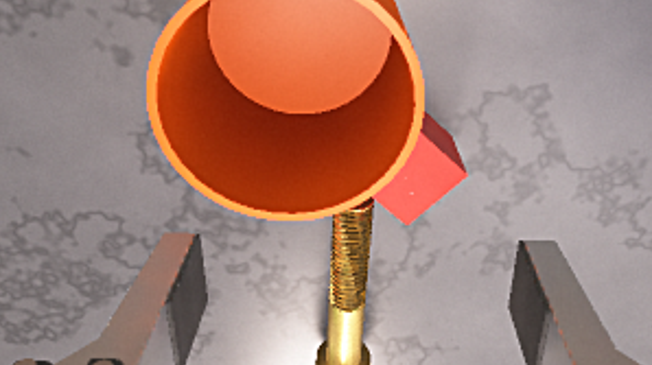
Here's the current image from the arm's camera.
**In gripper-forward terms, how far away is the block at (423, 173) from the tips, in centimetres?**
8.7 centimetres

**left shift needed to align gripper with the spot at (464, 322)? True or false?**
False

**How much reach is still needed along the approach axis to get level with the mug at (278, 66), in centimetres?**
11.6 centimetres

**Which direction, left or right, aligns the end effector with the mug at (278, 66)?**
Left

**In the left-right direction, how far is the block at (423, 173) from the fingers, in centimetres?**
2.7 centimetres to the right

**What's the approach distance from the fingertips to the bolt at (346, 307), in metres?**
0.099 metres

